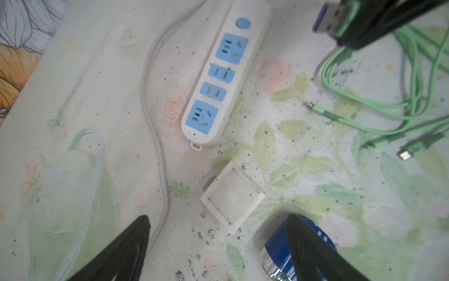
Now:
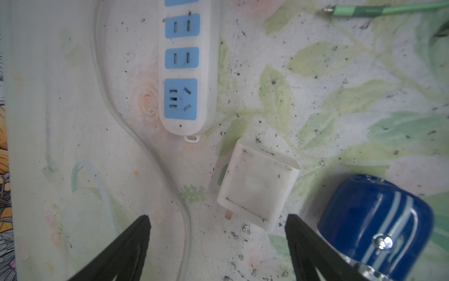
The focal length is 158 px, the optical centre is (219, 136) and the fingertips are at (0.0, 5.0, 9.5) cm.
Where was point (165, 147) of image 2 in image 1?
[172, 145]
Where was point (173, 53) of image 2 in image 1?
[208, 86]
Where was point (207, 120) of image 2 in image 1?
[214, 138]
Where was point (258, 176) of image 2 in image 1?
[237, 189]
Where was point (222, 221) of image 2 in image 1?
[194, 220]
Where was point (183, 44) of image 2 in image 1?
[217, 84]
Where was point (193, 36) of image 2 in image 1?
[226, 82]
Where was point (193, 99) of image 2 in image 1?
[211, 120]
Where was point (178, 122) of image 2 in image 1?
[193, 131]
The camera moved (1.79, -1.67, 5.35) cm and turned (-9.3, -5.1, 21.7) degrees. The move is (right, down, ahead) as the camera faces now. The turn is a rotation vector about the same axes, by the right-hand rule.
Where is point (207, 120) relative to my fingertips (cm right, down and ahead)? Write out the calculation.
In image 1: (214, 138)
Lens distortion: small
With the camera's turn undone = (214, 138) rotated by (9.3, 5.1, -21.7) degrees = (224, 112)
Shift in x = 224 - 207 = 17 px
Pixels from centre = 224 - 219 = 5 px
Depth = (focal length · move right - pixels from centre · move ahead) / shift = (158 · 1.79 - 5 · 5.35) / 17 = (282.82 - 26.75) / 17 = 256.07 / 17 = 15.1 cm
Right of the camera = (x - centre x) · depth / focal length = (207 - 219) · 15.1 / 158 = -1.1 cm
Down from the camera = (y - centre y) · depth / focal length = (120 - 136) · 15.1 / 158 = -1.5 cm
Offset = (right, down, depth) - fingertips = (-1.1, -1.5, 15.1) - (0.0, 5.0, 9.5) = (-1.1, -6.5, 5.6) cm
Would the fingertips close on that exact spot? no
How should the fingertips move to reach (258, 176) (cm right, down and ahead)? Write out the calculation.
In image 1: (237, 189)
Lens distortion: small
With the camera's turn undone = (237, 189) rotated by (9.3, 5.1, -21.7) degrees = (264, 150)
Shift in y = 150 - 176 = -26 px
Pixels from centre = 150 - 136 = 14 px
Depth = (focal length · move down - pixels from centre · move ahead) / shift = (158 · (-1.67) - 14 · 5.35) / (-26) = (-263.86 - 74.9) / (-26) = -338.76 / (-26) = 13.0 cm
Right of the camera ≈ 3.2 cm
Down from the camera ≈ 3.1 cm
Offset = (right, down, depth) - fingertips = (3.2, 3.1, 13.0) - (0.0, 5.0, 9.5) = (3.2, -1.9, 3.5) cm
Would the fingertips close on that exact spot? no
